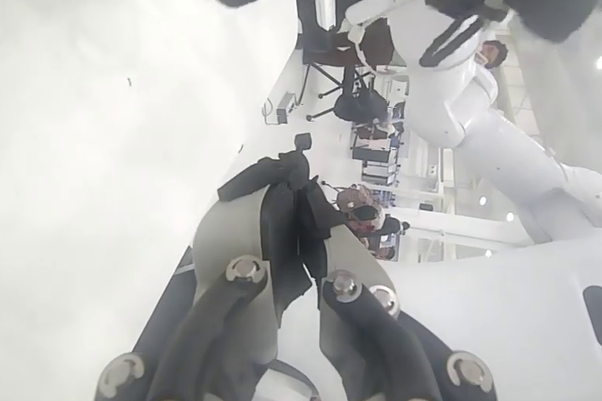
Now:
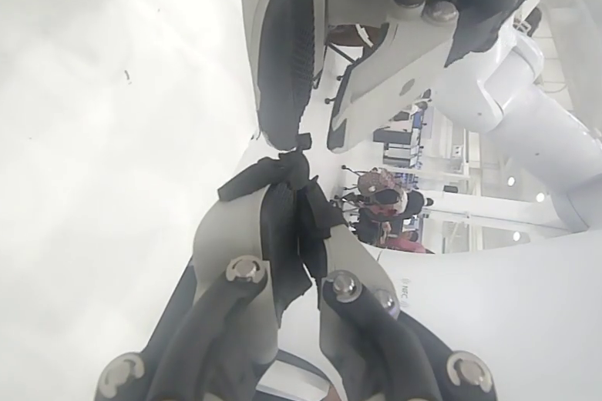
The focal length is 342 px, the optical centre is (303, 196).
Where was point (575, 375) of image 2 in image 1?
[541, 372]
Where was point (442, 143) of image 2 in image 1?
[418, 163]
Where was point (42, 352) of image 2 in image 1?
[34, 348]
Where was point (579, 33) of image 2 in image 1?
[544, 64]
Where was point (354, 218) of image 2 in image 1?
hidden
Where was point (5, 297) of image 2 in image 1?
[5, 290]
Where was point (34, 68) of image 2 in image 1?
[47, 70]
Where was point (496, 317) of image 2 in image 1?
[470, 320]
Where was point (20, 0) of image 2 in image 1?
[39, 7]
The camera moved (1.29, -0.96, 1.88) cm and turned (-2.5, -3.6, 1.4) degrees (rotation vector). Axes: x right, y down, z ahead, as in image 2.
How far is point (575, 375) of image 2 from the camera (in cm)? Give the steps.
Match in image 1: (541, 372)
Lens distortion: small
With the camera's turn undone = (541, 372) rotated by (2.5, 3.6, -1.4) degrees = (573, 355)
Parallax in y = 355 - 375 = -20 px
Pixels from centre = 355 - 196 = 159 px
Depth = (focal length * move down - pixels from centre * move ahead) / parallax = (342 * (-0.96) - 159 * 1.88) / (-20) = (-328.32 - 298.92) / (-20) = -627.24 / (-20) = 31.4 cm
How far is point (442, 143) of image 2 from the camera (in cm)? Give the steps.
Match in image 1: (418, 163)
Lens distortion: small
With the camera's turn undone = (418, 163) rotated by (2.5, 3.6, -1.4) degrees = (442, 144)
Parallax in y = 144 - 143 = 1 px, too small to triangulate
Depth by eye ~ 495.8 cm
